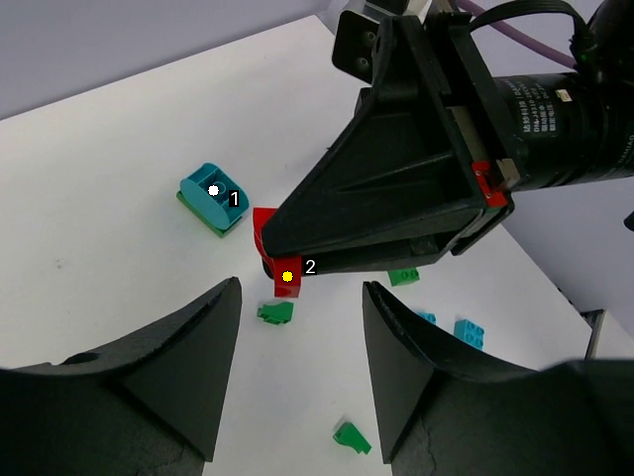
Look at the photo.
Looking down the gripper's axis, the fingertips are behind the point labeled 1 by 18.9 cm.
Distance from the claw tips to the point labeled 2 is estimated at 0.7 cm.
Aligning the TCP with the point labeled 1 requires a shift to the left.
